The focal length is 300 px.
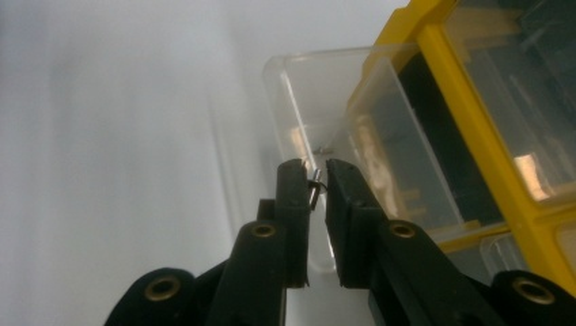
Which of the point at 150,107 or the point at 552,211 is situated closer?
the point at 552,211

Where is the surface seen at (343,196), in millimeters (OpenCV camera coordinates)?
(15, 9, 82)

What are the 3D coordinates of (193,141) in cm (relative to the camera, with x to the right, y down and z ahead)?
(-7.9, -1.8, 24.8)

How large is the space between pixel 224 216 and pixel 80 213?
4.03 inches

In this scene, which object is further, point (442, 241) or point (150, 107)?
point (150, 107)

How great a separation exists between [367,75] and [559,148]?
0.108 m

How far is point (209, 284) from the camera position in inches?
2.45

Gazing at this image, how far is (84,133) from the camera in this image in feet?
0.769

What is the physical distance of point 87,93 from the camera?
0.248 metres

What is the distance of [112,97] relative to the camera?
250mm

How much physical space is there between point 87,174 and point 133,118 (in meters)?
0.056

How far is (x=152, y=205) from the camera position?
223mm

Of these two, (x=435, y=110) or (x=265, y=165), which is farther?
(x=265, y=165)

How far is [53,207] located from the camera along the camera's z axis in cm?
21.0

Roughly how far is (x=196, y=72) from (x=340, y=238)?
0.241 metres

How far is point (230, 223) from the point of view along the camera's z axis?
0.228 meters

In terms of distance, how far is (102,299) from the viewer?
0.635 ft

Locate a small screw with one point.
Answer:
(314, 192)
